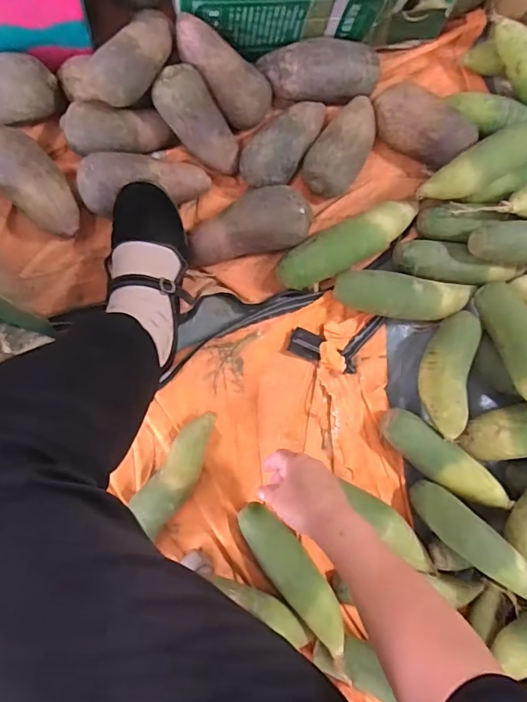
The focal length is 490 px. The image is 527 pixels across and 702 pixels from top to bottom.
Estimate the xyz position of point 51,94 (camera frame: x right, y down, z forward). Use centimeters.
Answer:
(-25.6, -30.9, 59.0)

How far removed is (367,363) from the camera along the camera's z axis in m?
0.690

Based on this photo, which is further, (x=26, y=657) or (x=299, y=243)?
(x=299, y=243)

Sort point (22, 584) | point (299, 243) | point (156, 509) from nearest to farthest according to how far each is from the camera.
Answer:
point (22, 584), point (156, 509), point (299, 243)

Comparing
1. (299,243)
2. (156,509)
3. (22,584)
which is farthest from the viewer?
(299,243)

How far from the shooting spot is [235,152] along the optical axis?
0.642 meters

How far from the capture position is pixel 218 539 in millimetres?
635

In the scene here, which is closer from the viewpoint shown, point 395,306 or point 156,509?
point 156,509

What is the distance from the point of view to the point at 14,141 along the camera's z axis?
56.0cm

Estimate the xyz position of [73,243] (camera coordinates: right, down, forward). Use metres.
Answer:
(-0.245, -0.138, 0.629)

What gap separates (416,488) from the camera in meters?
0.651

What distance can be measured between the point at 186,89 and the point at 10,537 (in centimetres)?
51.2

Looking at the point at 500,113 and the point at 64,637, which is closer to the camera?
the point at 64,637

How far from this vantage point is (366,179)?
2.275ft

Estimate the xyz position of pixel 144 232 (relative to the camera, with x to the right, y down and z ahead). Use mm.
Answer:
(-143, -142, 585)

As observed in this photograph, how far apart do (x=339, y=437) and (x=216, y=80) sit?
0.486m

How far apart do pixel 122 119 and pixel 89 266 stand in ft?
0.604

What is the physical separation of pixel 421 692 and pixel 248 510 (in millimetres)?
333

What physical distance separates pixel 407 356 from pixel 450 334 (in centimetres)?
7.5

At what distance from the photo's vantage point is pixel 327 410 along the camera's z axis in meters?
0.674

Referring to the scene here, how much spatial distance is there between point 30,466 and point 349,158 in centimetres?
54.4

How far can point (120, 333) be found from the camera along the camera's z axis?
0.397 m

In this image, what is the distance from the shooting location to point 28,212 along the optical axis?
58.2 cm
